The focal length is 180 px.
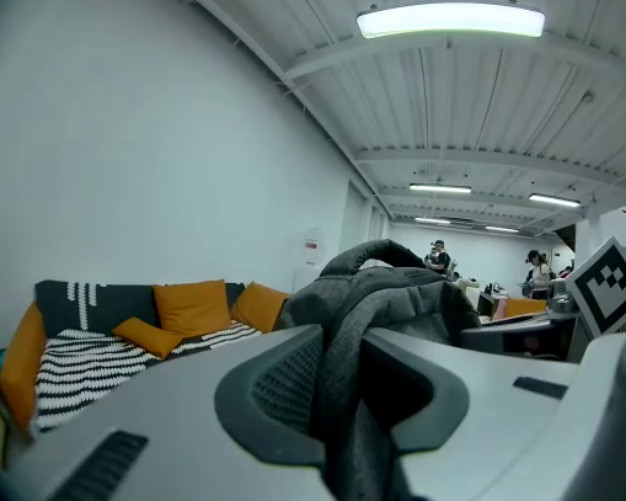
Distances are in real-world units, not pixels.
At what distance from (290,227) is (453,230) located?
5.858 m

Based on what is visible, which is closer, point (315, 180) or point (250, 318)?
point (250, 318)

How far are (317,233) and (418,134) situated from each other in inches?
90.41

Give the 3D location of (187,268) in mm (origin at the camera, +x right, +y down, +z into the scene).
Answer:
(-1054, 165, 1455)

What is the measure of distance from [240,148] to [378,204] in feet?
15.456

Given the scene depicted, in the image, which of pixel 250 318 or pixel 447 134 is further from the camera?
pixel 447 134

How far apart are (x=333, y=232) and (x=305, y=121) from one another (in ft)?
6.593

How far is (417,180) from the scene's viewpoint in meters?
4.027

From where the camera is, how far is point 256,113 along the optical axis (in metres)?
1.701

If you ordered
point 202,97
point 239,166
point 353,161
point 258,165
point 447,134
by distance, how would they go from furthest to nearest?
1. point 353,161
2. point 447,134
3. point 258,165
4. point 239,166
5. point 202,97

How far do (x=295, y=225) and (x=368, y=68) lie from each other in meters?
2.170

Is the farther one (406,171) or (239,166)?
(406,171)

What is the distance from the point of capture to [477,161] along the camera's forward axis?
2.202 m

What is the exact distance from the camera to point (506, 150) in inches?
73.27

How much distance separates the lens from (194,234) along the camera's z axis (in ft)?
4.835

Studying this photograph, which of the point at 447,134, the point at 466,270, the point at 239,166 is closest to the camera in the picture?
the point at 239,166

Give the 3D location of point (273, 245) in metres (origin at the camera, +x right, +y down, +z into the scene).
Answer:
(-0.481, -0.058, 2.280)

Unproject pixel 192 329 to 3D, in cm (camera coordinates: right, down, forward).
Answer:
(-88.1, 57.4, 122.3)

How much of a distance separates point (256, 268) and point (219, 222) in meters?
0.682

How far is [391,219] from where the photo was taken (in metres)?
6.352

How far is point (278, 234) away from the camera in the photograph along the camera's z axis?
232.8 centimetres

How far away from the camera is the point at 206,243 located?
5.149ft

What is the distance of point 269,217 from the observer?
2.166 metres
